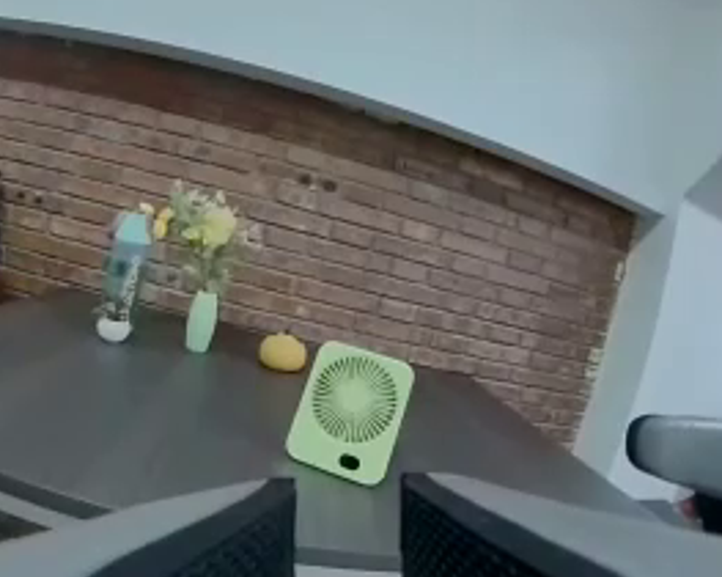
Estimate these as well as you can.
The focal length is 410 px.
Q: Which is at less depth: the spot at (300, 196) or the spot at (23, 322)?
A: the spot at (23, 322)
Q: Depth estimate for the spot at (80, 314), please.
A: 83.5 cm
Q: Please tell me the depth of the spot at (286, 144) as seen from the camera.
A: 111.3 cm
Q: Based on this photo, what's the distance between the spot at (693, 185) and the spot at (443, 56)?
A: 91.6 cm
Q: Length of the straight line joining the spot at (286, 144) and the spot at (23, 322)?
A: 78.6 cm
